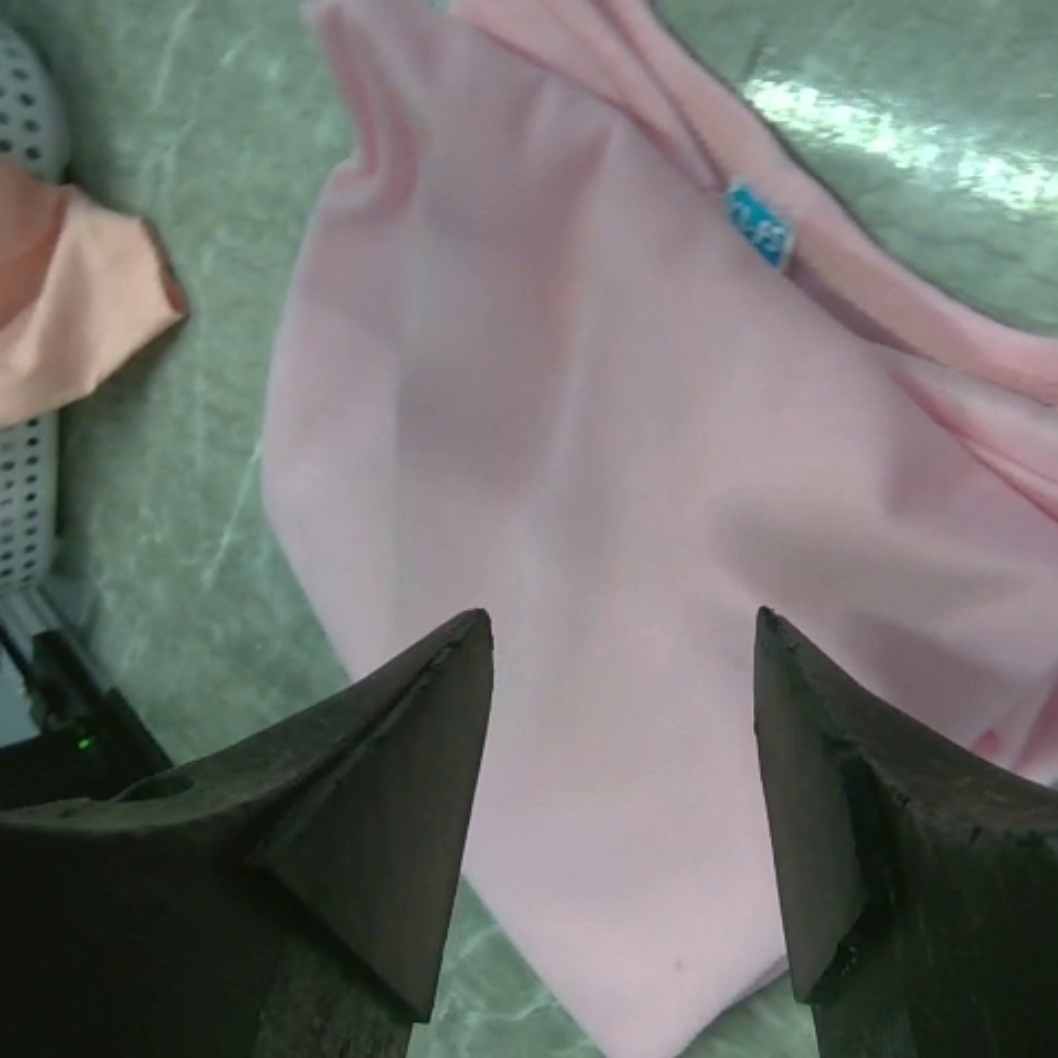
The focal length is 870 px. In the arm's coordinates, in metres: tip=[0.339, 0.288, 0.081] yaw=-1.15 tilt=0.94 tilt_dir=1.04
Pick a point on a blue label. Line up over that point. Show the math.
Blue label: pixel (757, 221)
Going straight down, the gripper lands at: (752, 587)
Error right in the image ≈ -0.012 m
Error up in the image ≈ 0.078 m
Image right, in the arm's axes = (cos(yaw), sin(yaw)) = (cos(-1.15), sin(-1.15)) = (0.408, -0.913)
Image up, in the arm's axes = (-sin(yaw), cos(yaw)) = (0.913, 0.408)
Move = error right × image right + error up × image up = -0.012 × (0.408, -0.913) + 0.078 × (0.913, 0.408) = (0.066, 0.043) m
Target = tip + move = (0.339, 0.288) + (0.066, 0.043) = (0.405, 0.331) m
Length of the move = √(0.066² + 0.043²) = 0.079 m
Lined up before the move (within 0.02 m)? 0.079 ≥ 0.02, so no
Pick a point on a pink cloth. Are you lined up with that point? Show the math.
Pink cloth: pixel (560, 413)
Going straight down, the gripper lands at: (752, 587)
Error right in the image ≈ -0.051 m
Error up in the image ≈ 0.036 m
Image right, in the arm's axes = (cos(yaw), sin(yaw)) = (cos(-1.15), sin(-1.15)) = (0.408, -0.913)
Image up, in the arm's axes = (-sin(yaw), cos(yaw)) = (0.913, 0.408)
Move = error right × image right + error up × image up = -0.051 × (0.408, -0.913) + 0.036 × (0.913, 0.408) = (0.012, 0.061) m
Target = tip + move = (0.339, 0.288) + (0.012, 0.061) = (0.351, 0.349) m
Length of the move = √(0.012² + 0.061²) = 0.062 m
Lined up (within 0.02 m)? 0.062 ≥ 0.02, so no
